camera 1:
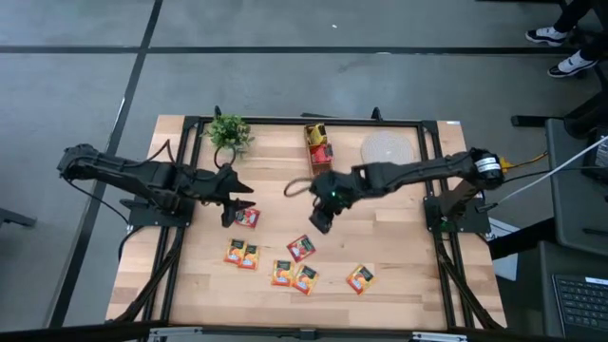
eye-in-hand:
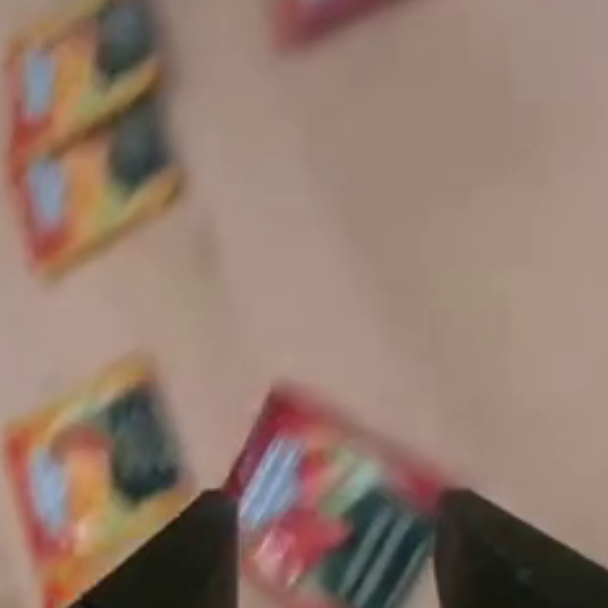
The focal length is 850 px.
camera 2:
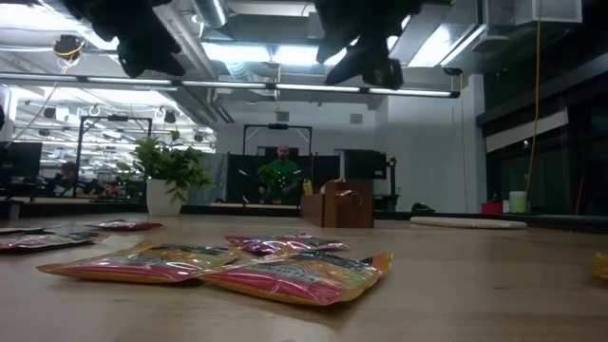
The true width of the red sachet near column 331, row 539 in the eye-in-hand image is 7.4 cm.
